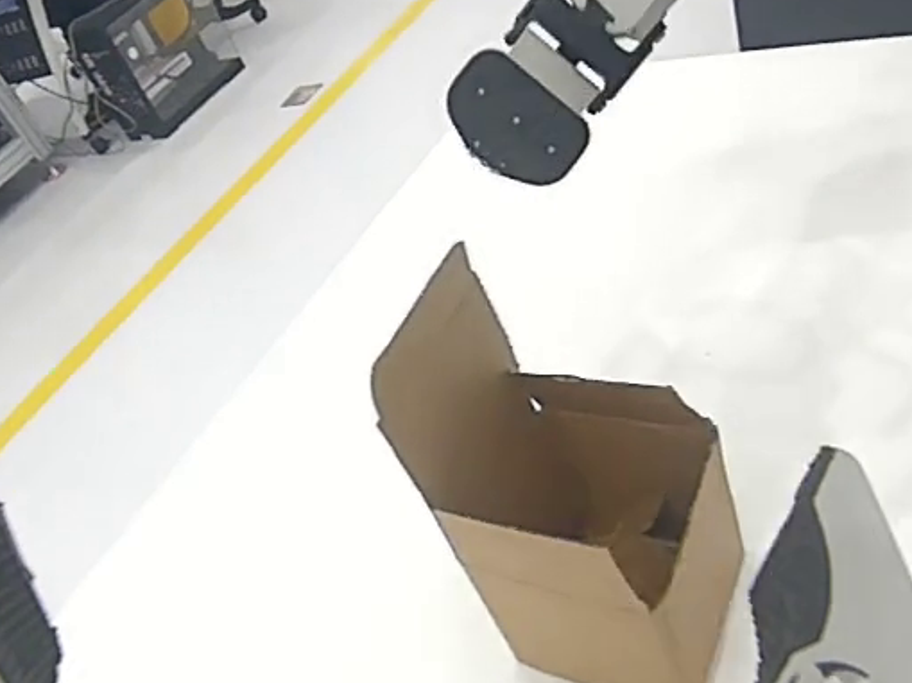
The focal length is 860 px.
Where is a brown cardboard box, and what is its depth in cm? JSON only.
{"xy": [579, 499], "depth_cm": 38.2}
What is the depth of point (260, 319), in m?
1.974
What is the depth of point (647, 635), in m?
0.309
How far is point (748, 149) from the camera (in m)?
0.571
